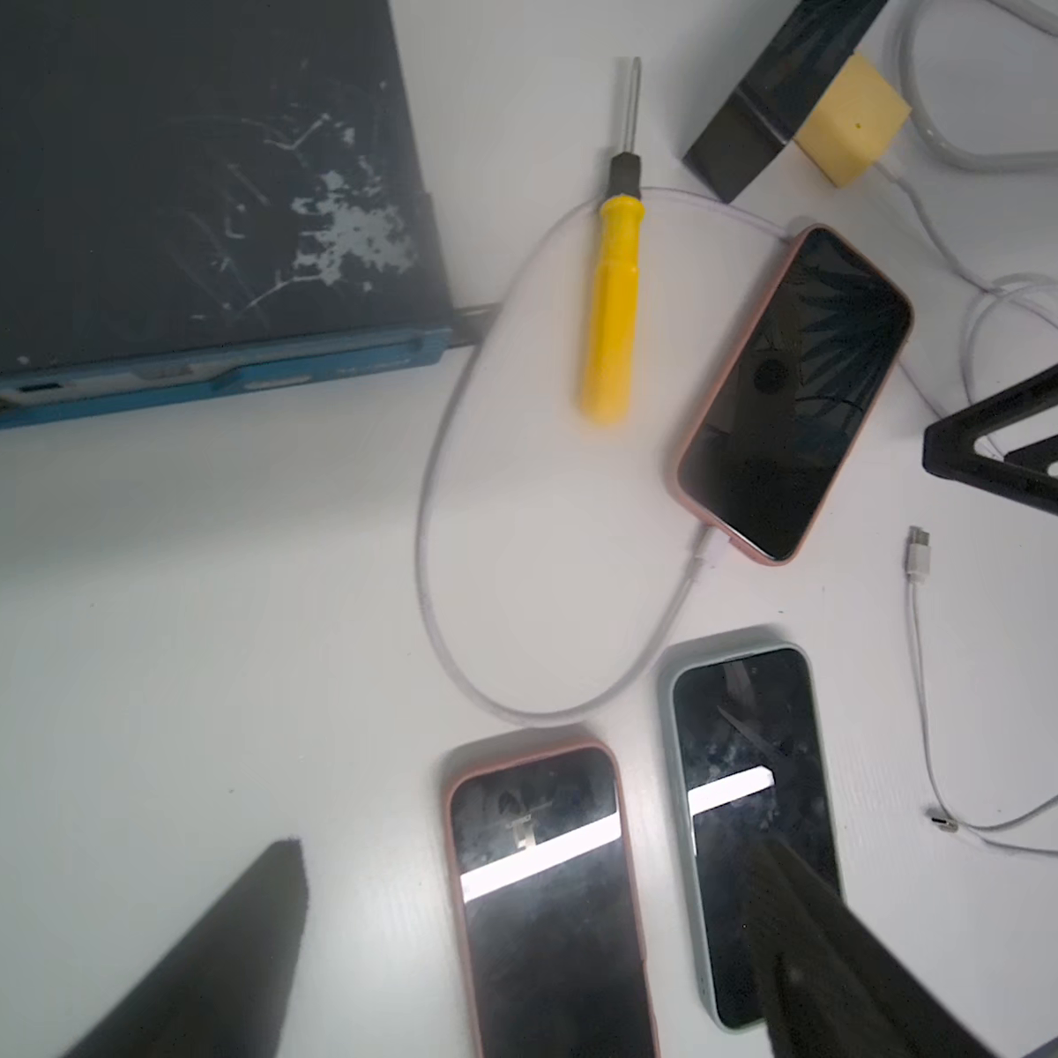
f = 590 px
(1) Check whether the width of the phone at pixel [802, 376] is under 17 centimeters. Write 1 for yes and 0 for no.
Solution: 1
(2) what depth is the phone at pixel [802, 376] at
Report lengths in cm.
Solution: roughly 28.0 centimeters
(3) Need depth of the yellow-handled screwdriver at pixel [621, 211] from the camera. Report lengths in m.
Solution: roughly 0.258 meters
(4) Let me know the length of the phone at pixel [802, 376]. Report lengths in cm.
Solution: roughly 14.9 centimeters
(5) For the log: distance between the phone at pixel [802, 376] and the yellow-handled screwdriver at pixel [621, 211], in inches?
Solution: roughly 4.4 inches
